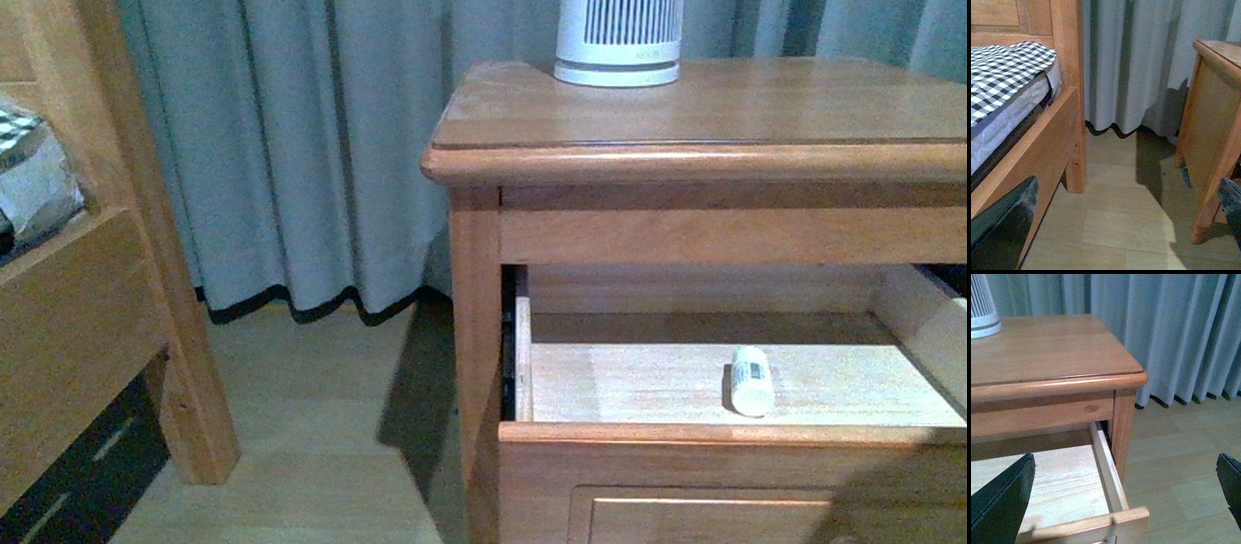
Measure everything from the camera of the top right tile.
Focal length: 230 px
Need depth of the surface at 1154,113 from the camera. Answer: 103.3 centimeters
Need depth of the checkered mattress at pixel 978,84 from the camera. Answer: 28.9 centimeters
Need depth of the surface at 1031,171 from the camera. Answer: 33.4 centimeters
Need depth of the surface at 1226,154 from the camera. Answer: 44.9 centimeters
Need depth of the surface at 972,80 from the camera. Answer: 29.5 centimeters
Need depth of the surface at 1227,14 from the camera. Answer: 76.3 centimeters
